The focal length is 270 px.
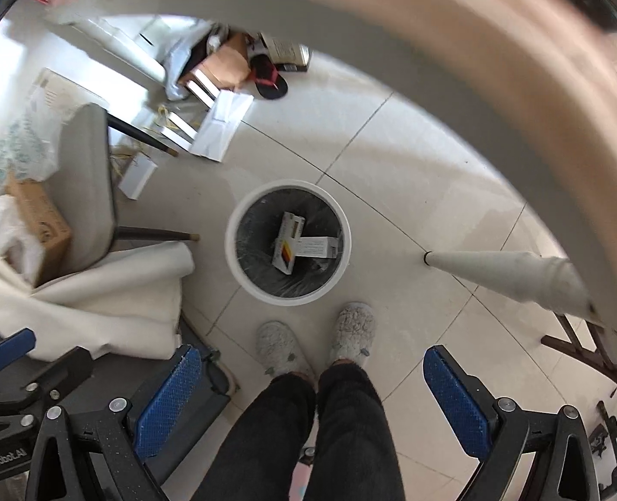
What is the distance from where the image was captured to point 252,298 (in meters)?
0.797

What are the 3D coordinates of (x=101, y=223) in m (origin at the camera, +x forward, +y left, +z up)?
(0.403, 0.396, 0.059)

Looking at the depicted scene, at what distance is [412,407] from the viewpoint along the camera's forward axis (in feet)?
2.406

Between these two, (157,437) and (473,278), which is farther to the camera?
(473,278)

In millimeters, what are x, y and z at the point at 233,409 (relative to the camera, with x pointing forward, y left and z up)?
(772, 259, -533)

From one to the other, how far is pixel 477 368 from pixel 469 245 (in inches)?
16.29

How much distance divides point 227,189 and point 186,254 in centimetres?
24.7

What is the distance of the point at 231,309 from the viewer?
0.805m

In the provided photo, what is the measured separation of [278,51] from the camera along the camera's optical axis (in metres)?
0.677

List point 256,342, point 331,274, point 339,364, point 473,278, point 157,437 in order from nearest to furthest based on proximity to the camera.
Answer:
1. point 157,437
2. point 473,278
3. point 331,274
4. point 339,364
5. point 256,342

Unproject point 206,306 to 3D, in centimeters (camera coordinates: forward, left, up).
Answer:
(81.6, 33.2, -17.9)

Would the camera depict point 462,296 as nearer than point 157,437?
No

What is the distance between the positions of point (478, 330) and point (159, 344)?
929 millimetres

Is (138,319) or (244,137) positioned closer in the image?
(138,319)

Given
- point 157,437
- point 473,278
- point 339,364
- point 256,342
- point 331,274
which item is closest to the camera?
point 157,437

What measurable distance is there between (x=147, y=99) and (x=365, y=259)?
0.971 m

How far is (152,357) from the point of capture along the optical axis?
54.4 cm

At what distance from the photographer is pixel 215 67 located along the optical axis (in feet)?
2.243

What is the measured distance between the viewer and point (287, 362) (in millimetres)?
691

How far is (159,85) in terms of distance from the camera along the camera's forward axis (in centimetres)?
71.5

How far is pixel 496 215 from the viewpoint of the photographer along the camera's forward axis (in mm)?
709

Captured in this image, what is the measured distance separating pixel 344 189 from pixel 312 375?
1.824 ft

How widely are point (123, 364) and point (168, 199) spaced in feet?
1.878
